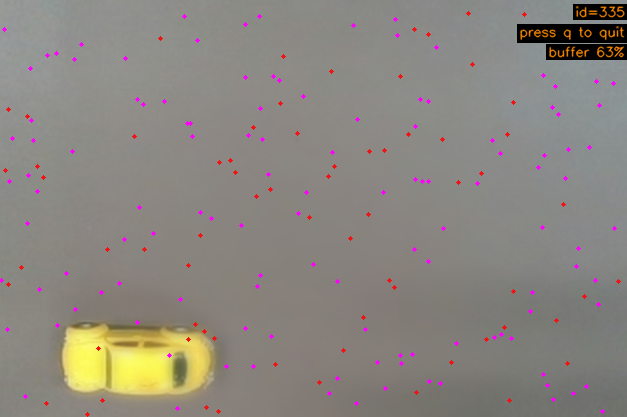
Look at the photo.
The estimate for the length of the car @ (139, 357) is one hundred nine millimetres.
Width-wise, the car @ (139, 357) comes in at forty-eight millimetres.
